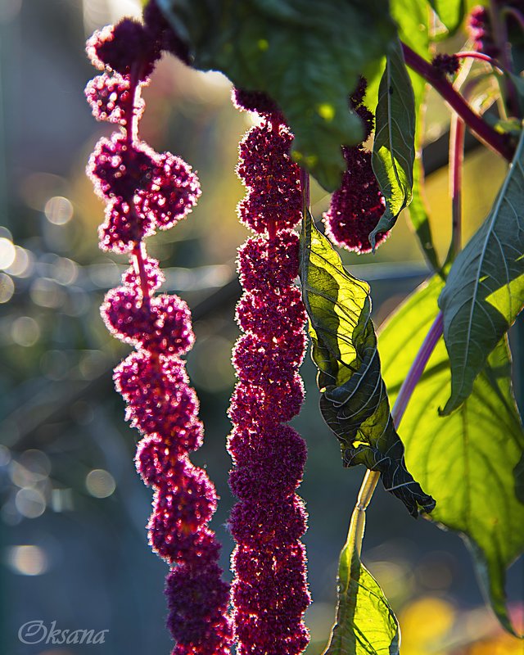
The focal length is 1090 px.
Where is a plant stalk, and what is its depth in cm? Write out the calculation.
Location: (397, 418)
Edges: (350, 541), (440, 312)
Size in the image = sqrt((440 - 350)**2 + (541 - 312)**2) = 246 px
Actual size ~ 9.1 cm
Depth = focal length * actual size / size in the image = 1090 * 9.1 / 246 = 40.3 cm
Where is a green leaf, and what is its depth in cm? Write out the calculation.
Location: (352, 369)
Edges: (305, 214), (413, 514)
Size in the image = sqrt((413 - 305)**2 + (514 - 214)**2) = 319 px
Actual size ~ 10.2 cm
Depth = focal length * actual size / size in the image = 1090 * 10.2 / 319 = 34.9 cm
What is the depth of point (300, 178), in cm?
34.3
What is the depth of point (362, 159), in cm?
36.1
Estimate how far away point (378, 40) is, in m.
0.28
